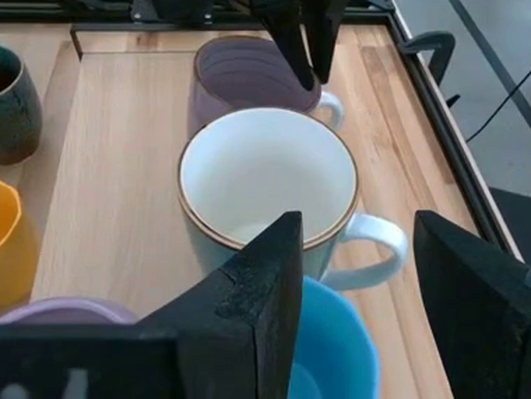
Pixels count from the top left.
1. Suppose an object were set at the exact midpoint of the handle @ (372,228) and the lavender mug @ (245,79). Would it show up left of the handle in the image?
yes
2. If the lavender mug and the handle were swept leftward together in the camera's view, which of the lavender mug or the handle would be at the back, liable to be bumped from behind?
the handle
